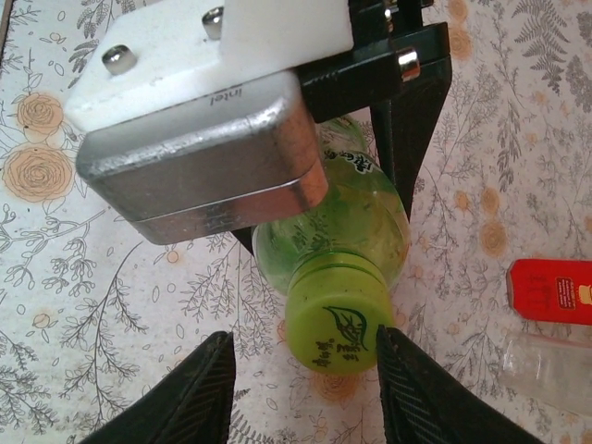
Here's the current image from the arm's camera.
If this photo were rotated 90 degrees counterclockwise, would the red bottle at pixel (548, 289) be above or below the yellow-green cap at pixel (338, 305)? above
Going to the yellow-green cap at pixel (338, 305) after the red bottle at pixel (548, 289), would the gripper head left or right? left
